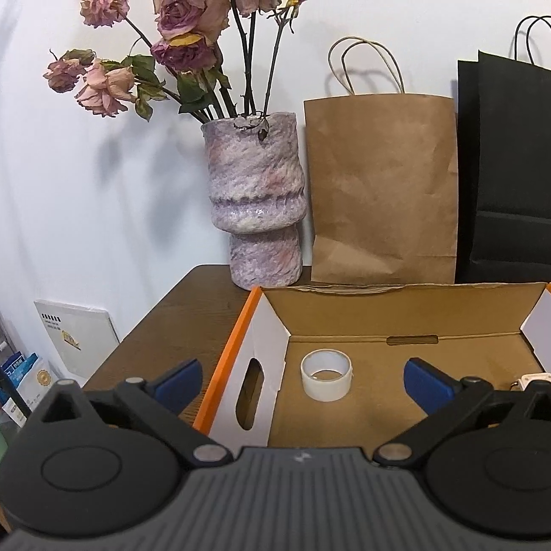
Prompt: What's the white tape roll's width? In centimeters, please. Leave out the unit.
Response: 4.3

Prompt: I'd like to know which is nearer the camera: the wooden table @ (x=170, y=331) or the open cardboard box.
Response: open cardboard box

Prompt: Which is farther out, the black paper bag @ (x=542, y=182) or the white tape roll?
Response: black paper bag

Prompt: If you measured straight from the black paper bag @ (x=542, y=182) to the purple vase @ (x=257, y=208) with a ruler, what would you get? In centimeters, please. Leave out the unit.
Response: 35.7

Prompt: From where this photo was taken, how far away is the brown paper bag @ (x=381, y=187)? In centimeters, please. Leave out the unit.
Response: 38.2

